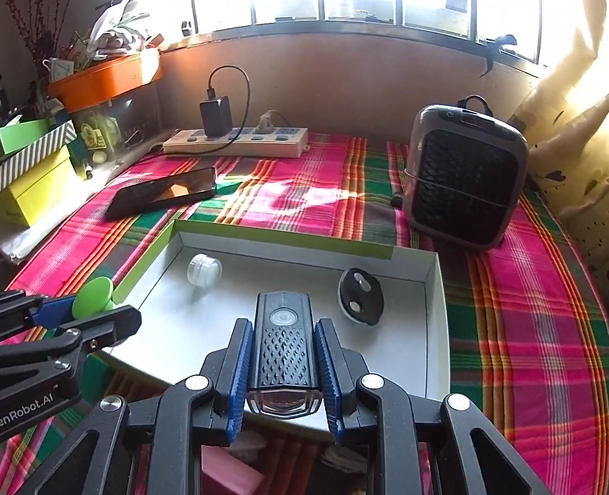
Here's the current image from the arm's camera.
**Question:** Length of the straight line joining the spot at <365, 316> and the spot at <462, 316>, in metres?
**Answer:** 0.093 metres

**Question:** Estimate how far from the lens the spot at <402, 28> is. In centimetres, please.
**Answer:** 37.4 centimetres

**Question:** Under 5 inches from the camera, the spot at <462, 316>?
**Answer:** No

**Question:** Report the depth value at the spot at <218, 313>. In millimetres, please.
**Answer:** 218 millimetres

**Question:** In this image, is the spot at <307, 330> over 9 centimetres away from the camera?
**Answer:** Yes

